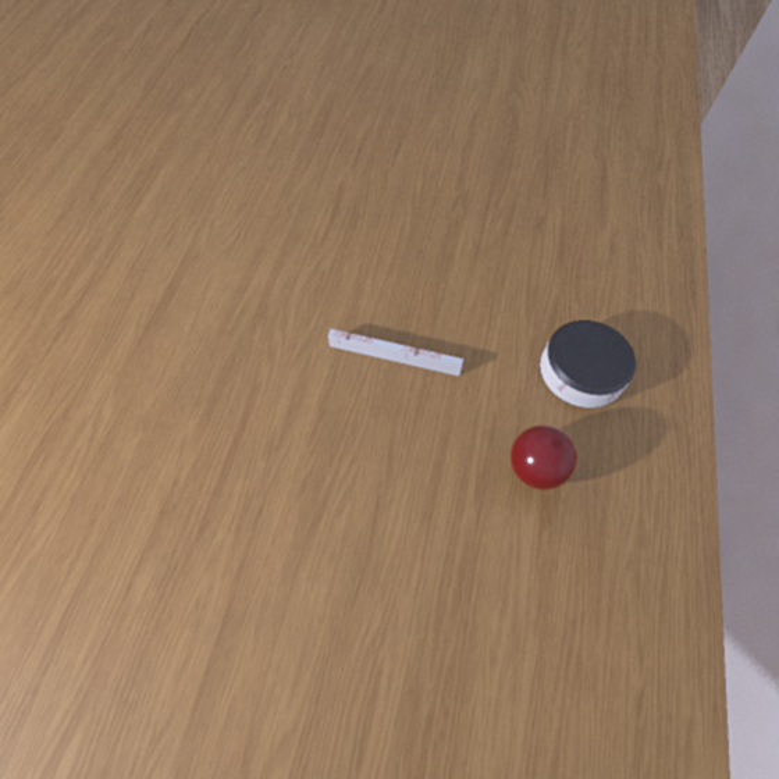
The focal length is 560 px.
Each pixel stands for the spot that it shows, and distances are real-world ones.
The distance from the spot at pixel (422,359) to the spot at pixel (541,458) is 15.6 cm.
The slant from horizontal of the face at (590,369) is 0 deg.
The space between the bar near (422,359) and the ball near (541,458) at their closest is 8.9 cm.
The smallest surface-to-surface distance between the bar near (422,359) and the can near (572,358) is 8.0 cm.
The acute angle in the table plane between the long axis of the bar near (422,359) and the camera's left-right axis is 15 deg.
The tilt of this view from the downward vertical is 28 deg.
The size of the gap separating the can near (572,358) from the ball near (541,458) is 4.9 cm.
